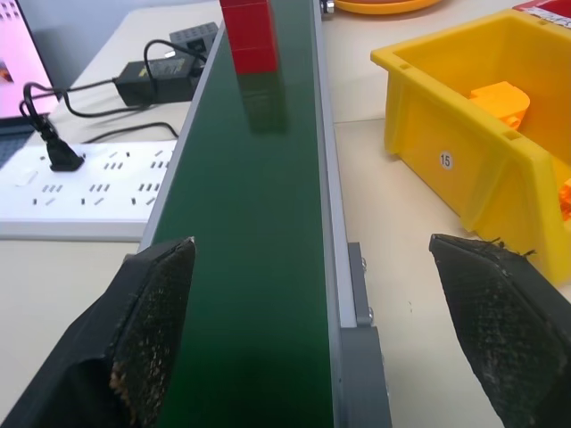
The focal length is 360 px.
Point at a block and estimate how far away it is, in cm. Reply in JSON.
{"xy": [248, 22], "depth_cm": 24.3}
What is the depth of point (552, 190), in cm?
16.0
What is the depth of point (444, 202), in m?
0.250
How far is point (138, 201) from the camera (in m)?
0.263
